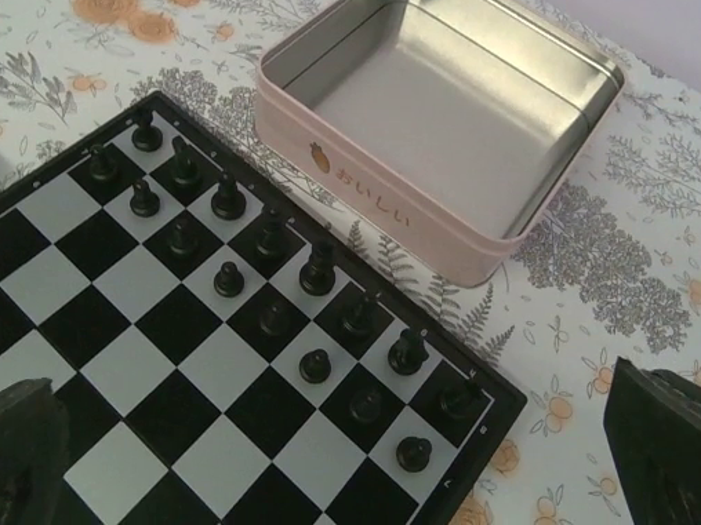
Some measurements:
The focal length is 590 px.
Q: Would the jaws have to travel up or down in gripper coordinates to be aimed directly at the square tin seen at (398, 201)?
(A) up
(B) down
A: B
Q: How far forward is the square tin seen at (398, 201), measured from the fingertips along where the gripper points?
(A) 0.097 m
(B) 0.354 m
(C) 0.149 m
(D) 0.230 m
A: D
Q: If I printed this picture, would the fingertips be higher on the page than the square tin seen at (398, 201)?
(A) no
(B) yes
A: A
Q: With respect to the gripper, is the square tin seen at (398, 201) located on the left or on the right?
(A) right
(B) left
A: A
